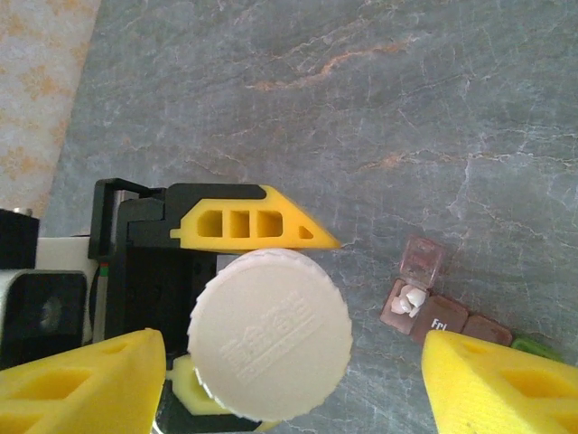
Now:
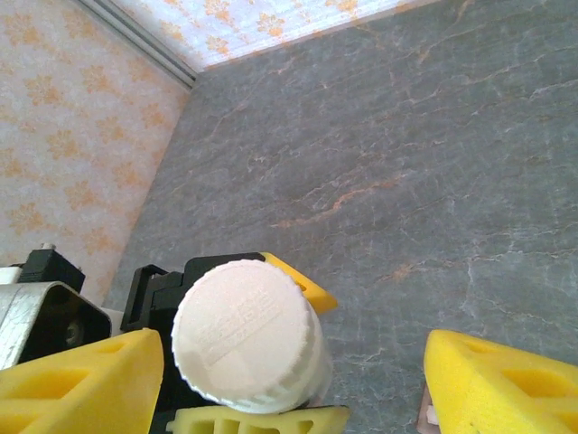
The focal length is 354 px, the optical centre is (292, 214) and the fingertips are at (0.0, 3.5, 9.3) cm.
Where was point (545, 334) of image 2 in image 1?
[529, 244]
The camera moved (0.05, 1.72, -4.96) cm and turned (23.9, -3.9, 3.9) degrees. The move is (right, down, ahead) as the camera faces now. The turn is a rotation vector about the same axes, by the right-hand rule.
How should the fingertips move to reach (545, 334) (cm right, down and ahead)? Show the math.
Match in image 1: (529, 244)
Lens distortion: small
Without the rotation = (529, 244) rotated by (-23.9, 3.9, -3.9) degrees = (607, 393)
Disparity in x = 607 − 545 = 62 px
Pixels from centre = 607 − 292 = 315 px
Depth = (focal length × move right − pixels from centre × move ahead) / disparity = (354 × 0.05 − 315 × (-4.96)) / 62 = (17.7 − (-1562.4)) / 62 = 1580.1 / 62 = 25.5 cm
Right of the camera ≈ 18.5 cm
Down from the camera ≈ 8.7 cm
Offset = (right, down, depth) − fingertips = (18.5, 8.7, 25.5) − (0.0, 3.5, 9.3) = (18.5, 5.2, 16.2) cm
Between the fingers? no
